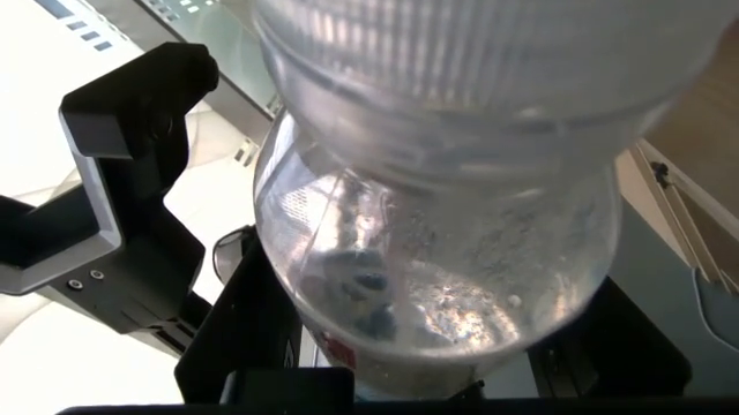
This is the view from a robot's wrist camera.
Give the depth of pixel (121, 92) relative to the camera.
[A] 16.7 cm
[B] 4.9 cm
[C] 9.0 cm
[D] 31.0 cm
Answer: [A] 16.7 cm
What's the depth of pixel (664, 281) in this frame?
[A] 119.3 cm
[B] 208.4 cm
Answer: [A] 119.3 cm
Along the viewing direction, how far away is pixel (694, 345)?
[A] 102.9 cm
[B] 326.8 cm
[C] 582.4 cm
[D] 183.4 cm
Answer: [A] 102.9 cm
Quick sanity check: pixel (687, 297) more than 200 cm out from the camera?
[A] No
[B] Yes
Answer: [A] No
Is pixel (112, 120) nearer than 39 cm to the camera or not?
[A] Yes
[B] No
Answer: [A] Yes
